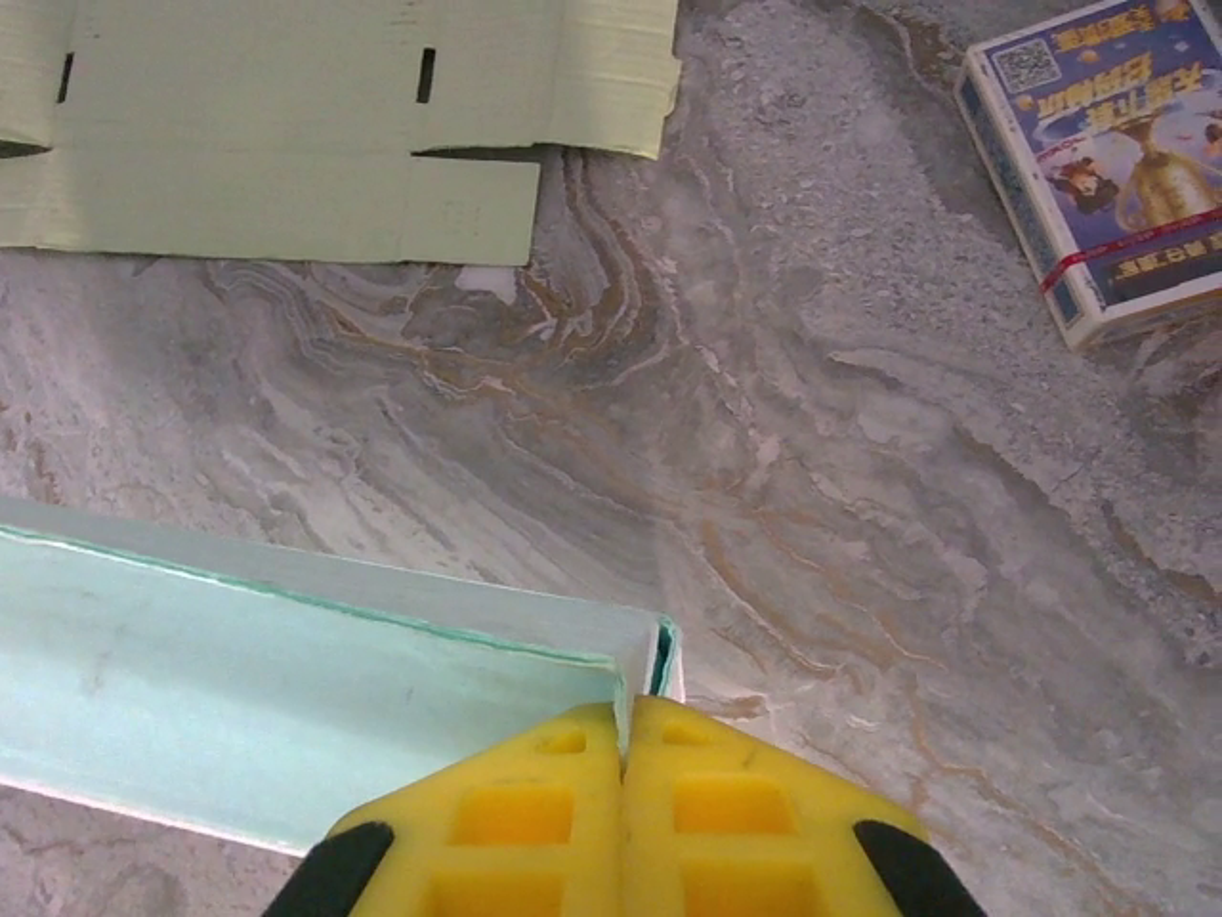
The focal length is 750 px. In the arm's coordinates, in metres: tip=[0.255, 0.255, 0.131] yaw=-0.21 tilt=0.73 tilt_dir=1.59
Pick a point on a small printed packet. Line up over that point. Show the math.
Small printed packet: pixel (1117, 144)
Going straight down, the gripper lands at: (704, 698)
Gap right in the image ≈ 0.117 m
Gap up in the image ≈ 0.137 m
Image right, in the arm's axes = (cos(yaw), sin(yaw)) = (cos(-0.21), sin(-0.21)) = (0.978, -0.208)
Image up, in the arm's axes = (-sin(yaw), cos(yaw)) = (0.208, 0.978)
Move = gap right × image right + gap up × image up = 0.117 × (0.978, -0.208) + 0.137 × (0.208, 0.978) = (0.143, 0.110) m
Goal = tip + move = (0.255, 0.255) + (0.143, 0.110) = (0.398, 0.365) m
Distance to move = √(0.143² + 0.110²) = 0.180 m
Already lined up (within 0.02 m)? 0.180 ≥ 0.02, so no
